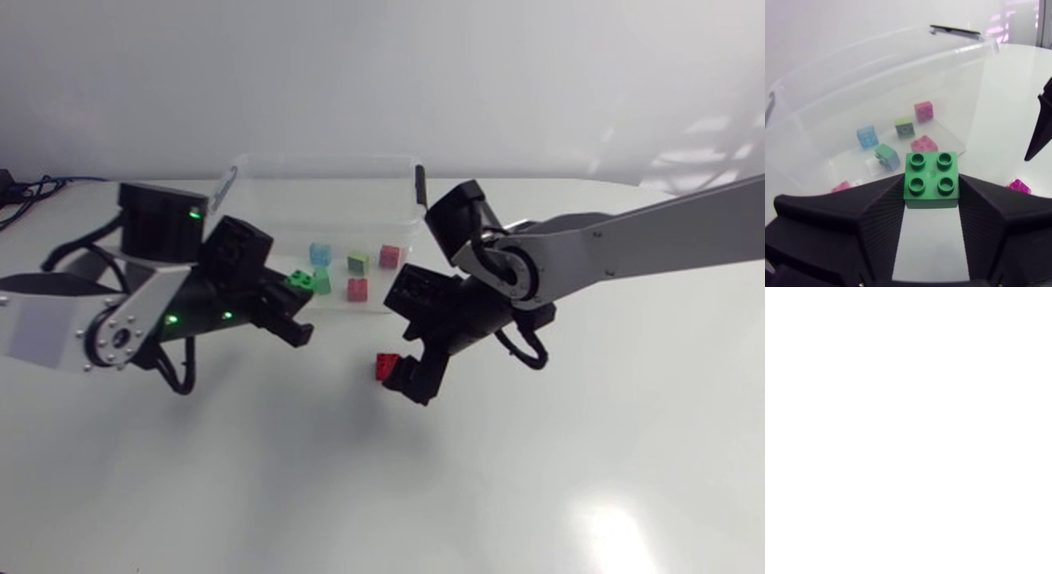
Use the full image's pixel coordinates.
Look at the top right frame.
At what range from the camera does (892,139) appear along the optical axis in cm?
19.0

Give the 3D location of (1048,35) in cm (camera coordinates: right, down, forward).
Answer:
(67.7, -53.0, 57.0)

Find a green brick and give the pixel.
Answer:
(931,179)

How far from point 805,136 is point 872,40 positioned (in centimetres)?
20.8

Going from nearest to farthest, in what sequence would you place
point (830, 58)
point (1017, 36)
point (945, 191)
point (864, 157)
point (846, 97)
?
point (945, 191) → point (846, 97) → point (864, 157) → point (830, 58) → point (1017, 36)

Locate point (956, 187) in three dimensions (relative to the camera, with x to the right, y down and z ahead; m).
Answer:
(0.027, 0.025, 0.097)

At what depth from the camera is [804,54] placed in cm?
42.3

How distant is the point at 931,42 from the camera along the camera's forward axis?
267mm

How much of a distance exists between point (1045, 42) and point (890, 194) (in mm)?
1007

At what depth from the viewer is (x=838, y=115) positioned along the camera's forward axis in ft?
0.423

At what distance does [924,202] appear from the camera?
0.324 ft

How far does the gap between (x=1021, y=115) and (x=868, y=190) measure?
0.363 meters

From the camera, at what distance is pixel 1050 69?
0.447 meters

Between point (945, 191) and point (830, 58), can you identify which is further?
point (830, 58)

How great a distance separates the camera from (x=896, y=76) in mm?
131

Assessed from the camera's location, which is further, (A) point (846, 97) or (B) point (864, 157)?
(B) point (864, 157)

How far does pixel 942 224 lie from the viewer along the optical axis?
212 millimetres

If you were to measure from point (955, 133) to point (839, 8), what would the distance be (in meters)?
0.489
